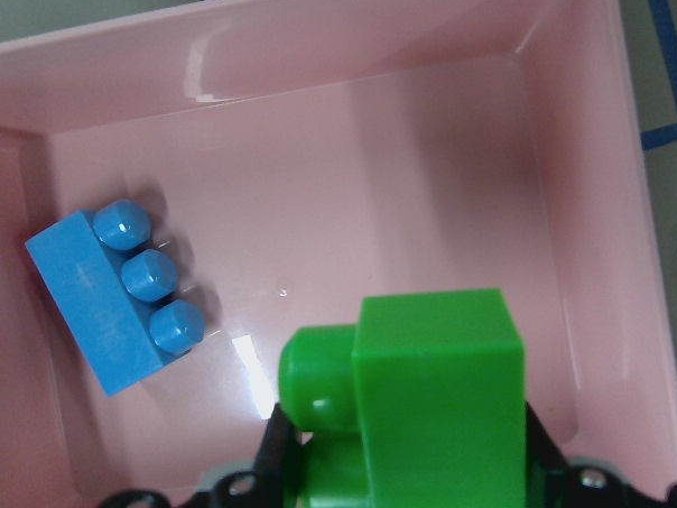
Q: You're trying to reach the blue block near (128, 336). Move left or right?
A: left
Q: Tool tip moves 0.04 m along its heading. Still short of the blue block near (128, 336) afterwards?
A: Yes.
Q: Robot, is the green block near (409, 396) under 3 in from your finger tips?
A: Yes.
